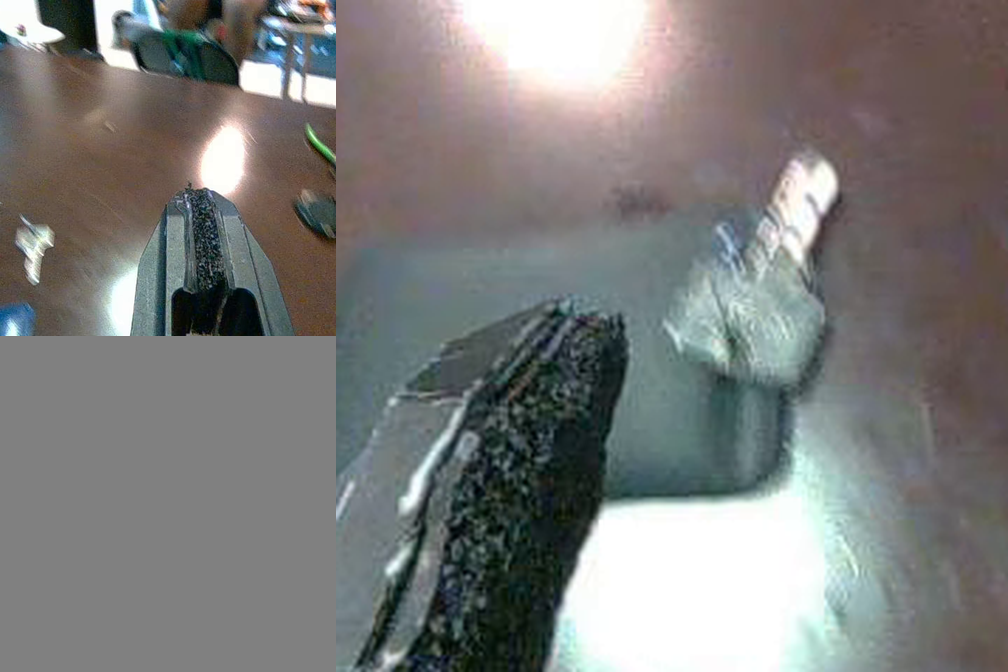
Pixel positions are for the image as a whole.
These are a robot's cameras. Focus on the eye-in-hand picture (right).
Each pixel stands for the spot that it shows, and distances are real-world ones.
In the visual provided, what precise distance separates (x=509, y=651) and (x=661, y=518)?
0.431 ft

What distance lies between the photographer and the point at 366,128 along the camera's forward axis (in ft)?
0.966

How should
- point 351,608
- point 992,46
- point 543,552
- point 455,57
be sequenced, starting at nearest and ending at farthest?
point 351,608
point 543,552
point 992,46
point 455,57

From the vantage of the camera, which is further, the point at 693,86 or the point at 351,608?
the point at 693,86

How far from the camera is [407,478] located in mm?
81

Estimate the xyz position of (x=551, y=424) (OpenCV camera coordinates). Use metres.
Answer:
(-0.009, 0.007, 0.094)

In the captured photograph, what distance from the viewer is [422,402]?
8.8cm

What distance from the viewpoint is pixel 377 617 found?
7.2 cm

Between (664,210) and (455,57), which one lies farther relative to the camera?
(455,57)

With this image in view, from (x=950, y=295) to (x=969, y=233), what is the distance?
0.050 feet

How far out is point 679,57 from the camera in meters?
0.276

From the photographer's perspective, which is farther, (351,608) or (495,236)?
(495,236)

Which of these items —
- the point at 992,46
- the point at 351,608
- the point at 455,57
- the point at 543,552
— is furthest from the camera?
the point at 455,57

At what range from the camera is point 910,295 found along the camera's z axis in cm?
22.3

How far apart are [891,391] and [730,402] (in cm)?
3.0

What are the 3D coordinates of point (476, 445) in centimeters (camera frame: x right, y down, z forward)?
(-1.3, 0.7, 8.3)

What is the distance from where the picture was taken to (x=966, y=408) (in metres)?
0.208

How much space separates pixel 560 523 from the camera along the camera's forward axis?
0.097 m

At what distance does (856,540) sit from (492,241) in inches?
4.21

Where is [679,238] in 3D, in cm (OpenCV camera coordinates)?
(0.2, -2.1, 24.3)

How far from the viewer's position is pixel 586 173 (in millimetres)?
264

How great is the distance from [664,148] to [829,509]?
0.317ft

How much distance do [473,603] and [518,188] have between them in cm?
19.7
